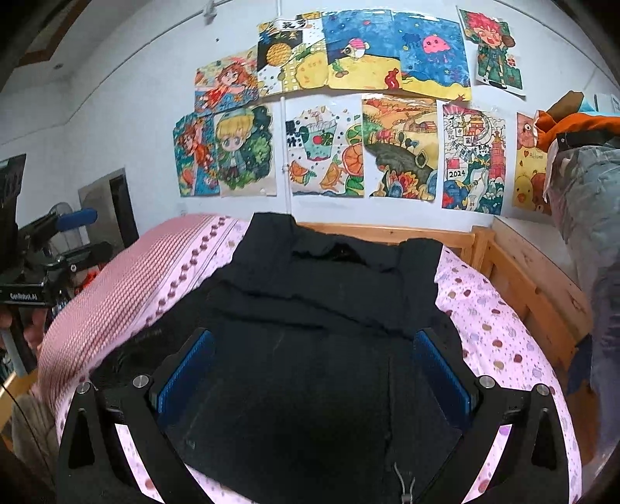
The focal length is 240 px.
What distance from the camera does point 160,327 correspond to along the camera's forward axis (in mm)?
334

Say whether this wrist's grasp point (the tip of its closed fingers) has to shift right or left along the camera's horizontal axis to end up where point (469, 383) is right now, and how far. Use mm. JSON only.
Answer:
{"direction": "right", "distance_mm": 55}

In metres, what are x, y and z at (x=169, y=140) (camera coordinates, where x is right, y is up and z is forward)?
(-0.657, 0.558, 0.856)

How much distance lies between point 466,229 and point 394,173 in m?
0.334

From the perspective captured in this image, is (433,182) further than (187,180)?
No

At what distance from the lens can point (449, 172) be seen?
0.667m

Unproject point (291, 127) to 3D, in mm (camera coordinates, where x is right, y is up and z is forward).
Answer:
(-71, 466, 734)

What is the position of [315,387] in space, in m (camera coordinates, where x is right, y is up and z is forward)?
(0.005, -0.149, 0.254)

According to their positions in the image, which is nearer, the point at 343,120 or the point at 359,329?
the point at 359,329

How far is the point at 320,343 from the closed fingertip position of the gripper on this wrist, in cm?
22.7

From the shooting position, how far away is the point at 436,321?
348mm

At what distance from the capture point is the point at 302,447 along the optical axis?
7.24 inches

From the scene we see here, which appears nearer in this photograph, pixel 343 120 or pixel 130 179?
pixel 343 120

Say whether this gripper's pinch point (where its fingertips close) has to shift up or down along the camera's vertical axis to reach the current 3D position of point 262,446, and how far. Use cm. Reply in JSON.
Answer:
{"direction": "down", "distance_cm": 14.5}

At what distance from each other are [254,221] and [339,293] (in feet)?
1.126

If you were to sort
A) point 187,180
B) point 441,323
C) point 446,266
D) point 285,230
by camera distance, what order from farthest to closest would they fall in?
1. point 187,180
2. point 285,230
3. point 446,266
4. point 441,323

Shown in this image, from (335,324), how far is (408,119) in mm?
674

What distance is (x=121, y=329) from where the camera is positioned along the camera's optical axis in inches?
12.99

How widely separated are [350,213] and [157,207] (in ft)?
3.208

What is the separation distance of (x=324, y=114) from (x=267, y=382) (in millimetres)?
776

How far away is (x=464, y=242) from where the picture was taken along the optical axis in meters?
0.694

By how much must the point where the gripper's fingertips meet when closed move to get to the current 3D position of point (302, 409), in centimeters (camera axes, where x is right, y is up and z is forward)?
(-1.1, -12.6, 9.8)

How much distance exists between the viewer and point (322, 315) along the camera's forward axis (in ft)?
1.268

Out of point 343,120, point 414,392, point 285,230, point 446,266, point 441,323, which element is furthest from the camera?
point 343,120

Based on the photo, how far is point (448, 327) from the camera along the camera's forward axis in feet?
1.088

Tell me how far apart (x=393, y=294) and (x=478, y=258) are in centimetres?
49.3

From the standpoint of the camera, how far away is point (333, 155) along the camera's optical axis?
0.749 metres
